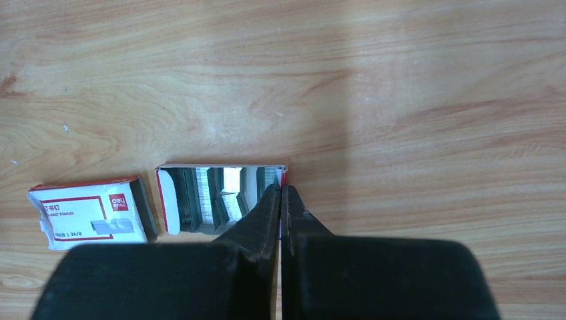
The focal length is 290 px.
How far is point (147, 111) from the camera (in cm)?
15.0
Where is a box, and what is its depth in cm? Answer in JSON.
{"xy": [90, 214], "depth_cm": 16.0}
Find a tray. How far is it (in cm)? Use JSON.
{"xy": [167, 200], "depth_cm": 15.4}
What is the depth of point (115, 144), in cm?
15.9
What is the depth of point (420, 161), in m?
0.138
